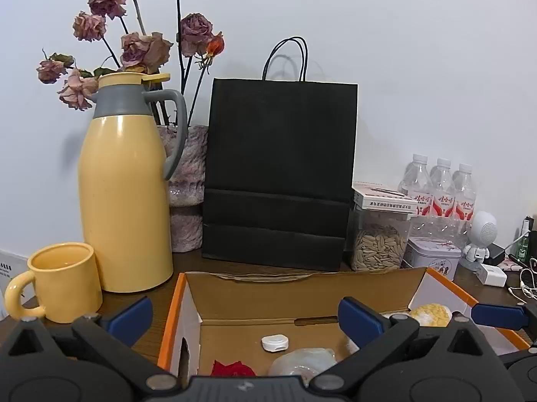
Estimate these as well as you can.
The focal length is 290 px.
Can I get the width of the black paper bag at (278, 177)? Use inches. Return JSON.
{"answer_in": 9.7}
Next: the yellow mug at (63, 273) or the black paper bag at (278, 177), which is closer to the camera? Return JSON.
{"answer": "yellow mug"}
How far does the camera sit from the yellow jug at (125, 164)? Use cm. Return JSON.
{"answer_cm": 33.7}
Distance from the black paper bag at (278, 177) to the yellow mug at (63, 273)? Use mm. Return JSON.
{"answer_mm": 354}
